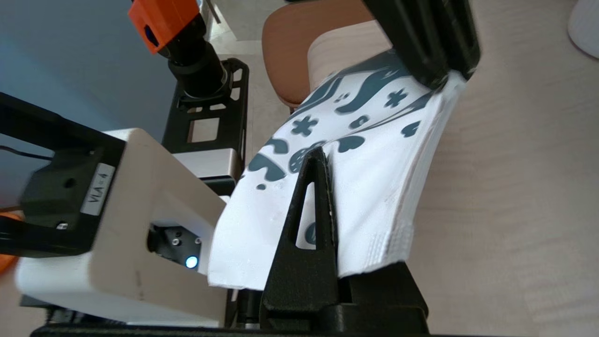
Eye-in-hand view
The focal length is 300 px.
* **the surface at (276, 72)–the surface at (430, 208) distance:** 0.711m
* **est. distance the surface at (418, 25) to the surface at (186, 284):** 0.326m
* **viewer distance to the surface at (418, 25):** 0.109m
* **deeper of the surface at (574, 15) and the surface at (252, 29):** the surface at (252, 29)
